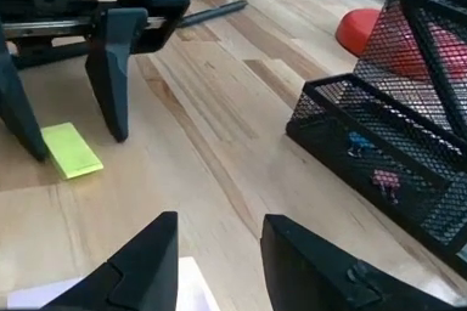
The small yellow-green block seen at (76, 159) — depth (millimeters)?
212

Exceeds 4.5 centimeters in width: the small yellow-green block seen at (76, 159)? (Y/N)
N

